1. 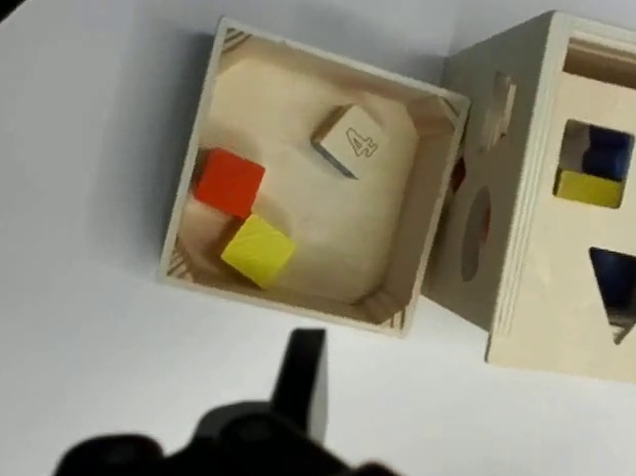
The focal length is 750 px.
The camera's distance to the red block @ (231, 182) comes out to 40.0 centimeters.
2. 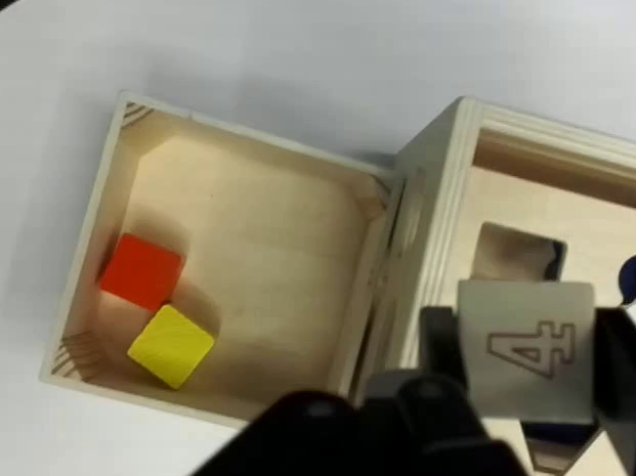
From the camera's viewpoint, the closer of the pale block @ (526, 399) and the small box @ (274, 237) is the pale block.
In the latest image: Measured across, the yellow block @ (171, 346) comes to 3.1 centimeters.
